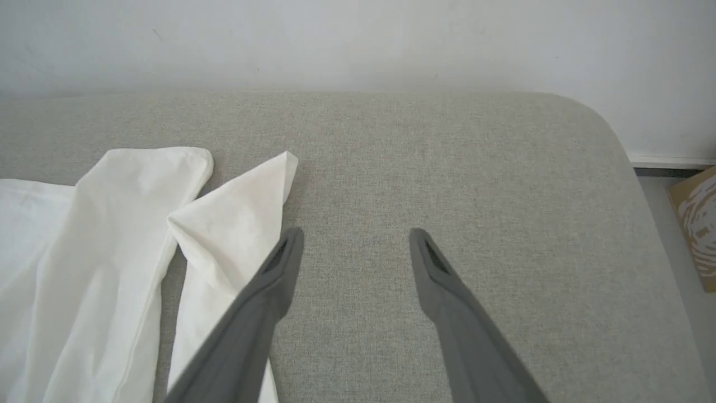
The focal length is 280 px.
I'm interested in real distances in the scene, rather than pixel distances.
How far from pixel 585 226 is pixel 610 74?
1.029 feet

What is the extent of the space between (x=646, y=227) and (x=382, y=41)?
363mm

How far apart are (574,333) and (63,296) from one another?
0.389m

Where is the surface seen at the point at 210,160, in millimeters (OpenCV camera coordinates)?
(-146, -39, 269)

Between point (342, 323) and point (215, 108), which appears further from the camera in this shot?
point (215, 108)

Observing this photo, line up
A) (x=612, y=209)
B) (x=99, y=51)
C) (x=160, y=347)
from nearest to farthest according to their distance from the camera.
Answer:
(x=160, y=347), (x=612, y=209), (x=99, y=51)

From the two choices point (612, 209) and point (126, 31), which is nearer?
point (612, 209)

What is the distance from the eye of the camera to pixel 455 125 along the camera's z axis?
0.996 ft

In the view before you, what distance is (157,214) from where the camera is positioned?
23.3 centimetres

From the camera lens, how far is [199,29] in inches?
13.99

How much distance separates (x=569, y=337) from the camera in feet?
0.676

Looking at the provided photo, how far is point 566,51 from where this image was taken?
369 mm

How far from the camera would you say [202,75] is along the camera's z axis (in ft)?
1.393

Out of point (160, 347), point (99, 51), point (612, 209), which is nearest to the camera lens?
point (160, 347)

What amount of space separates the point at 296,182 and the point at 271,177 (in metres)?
0.029

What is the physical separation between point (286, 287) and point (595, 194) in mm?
319

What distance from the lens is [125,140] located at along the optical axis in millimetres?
297

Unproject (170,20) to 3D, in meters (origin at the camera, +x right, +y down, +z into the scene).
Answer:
(-0.242, -0.234, 0.342)

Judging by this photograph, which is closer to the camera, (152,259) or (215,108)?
(152,259)

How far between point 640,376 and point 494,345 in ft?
0.821

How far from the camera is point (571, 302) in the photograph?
0.218m

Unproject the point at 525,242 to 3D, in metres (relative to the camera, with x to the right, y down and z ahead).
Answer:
(0.147, 0.037, 0.239)

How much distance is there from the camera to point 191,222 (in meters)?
0.216
